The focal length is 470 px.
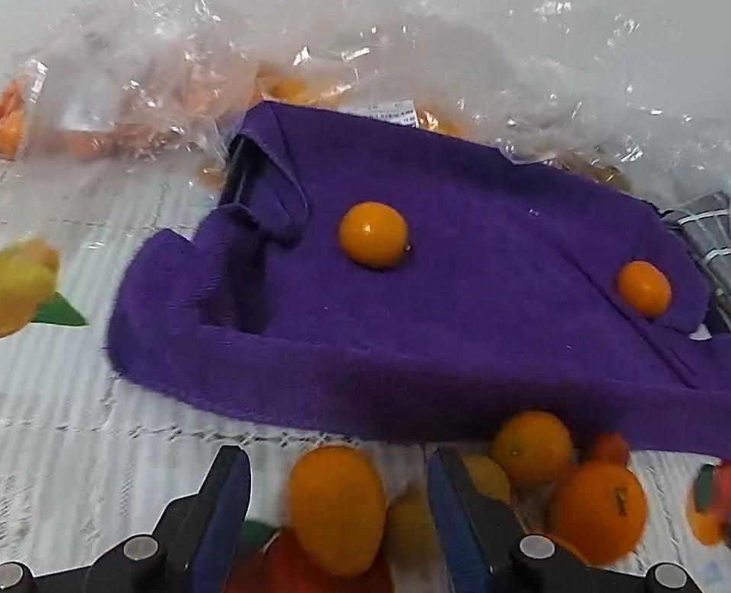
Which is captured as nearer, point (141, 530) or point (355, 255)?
point (141, 530)

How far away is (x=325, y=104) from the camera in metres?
0.306

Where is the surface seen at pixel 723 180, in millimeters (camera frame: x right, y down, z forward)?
(328, -115, 327)

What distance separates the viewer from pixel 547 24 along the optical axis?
31.5cm

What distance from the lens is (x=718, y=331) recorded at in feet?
0.858

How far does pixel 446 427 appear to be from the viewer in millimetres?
173

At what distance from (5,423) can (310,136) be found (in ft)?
0.794

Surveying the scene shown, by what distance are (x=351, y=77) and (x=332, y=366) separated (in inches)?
9.31

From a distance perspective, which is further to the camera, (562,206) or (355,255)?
(562,206)

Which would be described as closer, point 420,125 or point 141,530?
point 141,530

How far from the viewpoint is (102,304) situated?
7.35 inches

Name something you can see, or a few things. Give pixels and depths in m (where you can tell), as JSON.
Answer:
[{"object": "oval orange fruit", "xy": [337, 509], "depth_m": 0.126}, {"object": "towel", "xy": [424, 344]}]

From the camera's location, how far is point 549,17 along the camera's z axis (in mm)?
310

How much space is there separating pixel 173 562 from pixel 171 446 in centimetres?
9.1

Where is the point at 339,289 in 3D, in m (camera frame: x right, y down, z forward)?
(-0.012, -0.003, 0.221)

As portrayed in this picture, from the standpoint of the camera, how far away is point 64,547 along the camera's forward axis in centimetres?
11.2

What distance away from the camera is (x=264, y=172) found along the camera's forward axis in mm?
251

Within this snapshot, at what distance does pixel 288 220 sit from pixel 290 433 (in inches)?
4.47
